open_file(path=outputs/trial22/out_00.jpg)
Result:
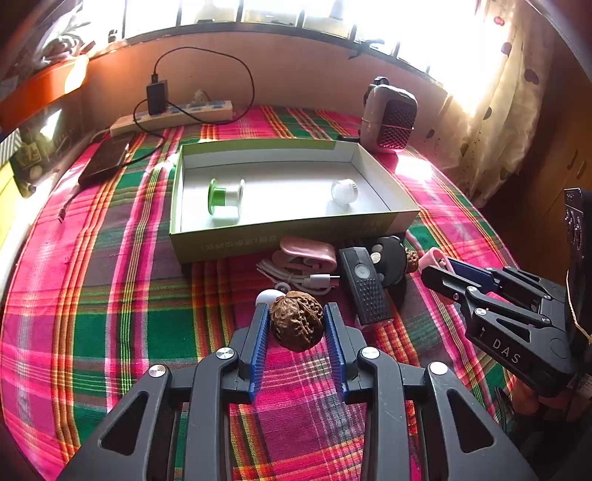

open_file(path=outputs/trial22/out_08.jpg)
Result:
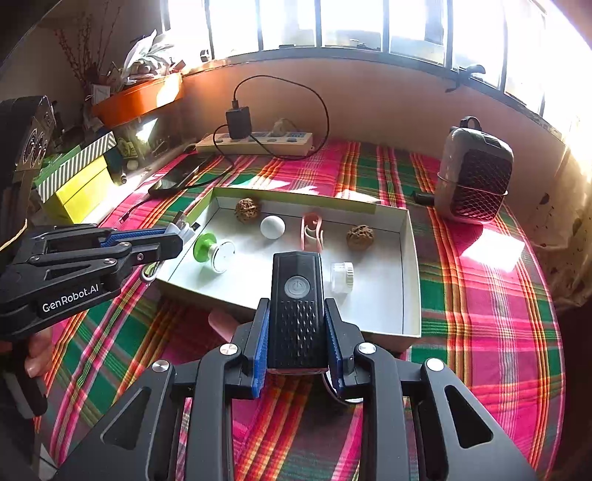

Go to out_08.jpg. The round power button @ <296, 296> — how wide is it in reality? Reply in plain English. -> Roughly 1.3 cm.
